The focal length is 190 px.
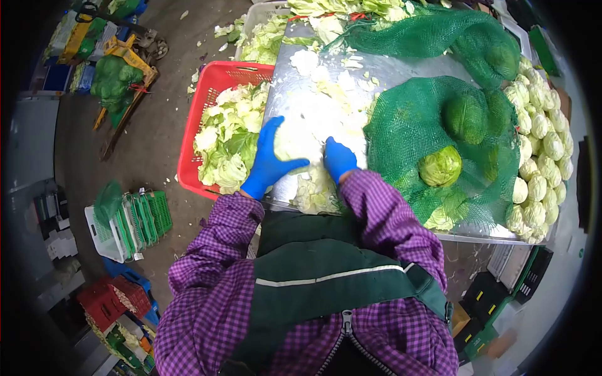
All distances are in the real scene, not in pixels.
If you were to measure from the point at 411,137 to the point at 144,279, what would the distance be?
2929 mm

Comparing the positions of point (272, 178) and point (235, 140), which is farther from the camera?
point (235, 140)

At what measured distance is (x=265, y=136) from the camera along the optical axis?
403 millimetres

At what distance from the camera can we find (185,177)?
0.794m

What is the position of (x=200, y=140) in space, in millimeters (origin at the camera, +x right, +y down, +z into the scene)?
(-453, -205, 788)

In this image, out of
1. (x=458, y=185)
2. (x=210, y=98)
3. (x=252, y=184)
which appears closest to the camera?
(x=252, y=184)

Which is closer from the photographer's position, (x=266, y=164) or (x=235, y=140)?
(x=266, y=164)

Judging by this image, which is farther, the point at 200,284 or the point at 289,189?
the point at 289,189

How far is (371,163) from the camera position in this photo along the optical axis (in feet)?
1.553

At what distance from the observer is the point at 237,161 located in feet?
2.209

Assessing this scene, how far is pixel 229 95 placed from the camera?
0.851m

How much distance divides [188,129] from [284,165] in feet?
1.980

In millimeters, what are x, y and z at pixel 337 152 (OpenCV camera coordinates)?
(87, -74, 421)

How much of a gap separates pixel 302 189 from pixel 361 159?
0.179 metres

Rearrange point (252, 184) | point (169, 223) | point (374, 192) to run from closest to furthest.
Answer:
1. point (374, 192)
2. point (252, 184)
3. point (169, 223)

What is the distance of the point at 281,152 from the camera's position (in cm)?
40.5

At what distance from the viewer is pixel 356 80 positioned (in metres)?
0.471

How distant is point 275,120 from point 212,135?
18.86 inches

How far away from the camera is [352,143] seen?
49.4cm

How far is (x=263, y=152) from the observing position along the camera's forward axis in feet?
1.313

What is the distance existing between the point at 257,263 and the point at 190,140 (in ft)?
2.499

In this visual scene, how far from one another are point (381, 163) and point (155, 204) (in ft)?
5.391

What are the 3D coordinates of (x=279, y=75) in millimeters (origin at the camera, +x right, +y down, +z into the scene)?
(-54, -318, 491)
